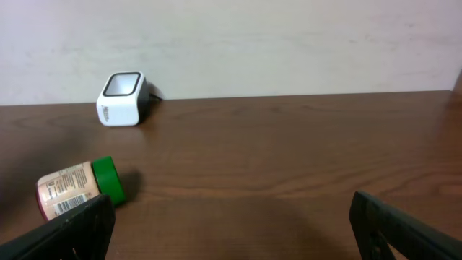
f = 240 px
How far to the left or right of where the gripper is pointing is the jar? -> My estimate is 179 mm to the left.
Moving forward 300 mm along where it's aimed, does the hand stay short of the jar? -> No
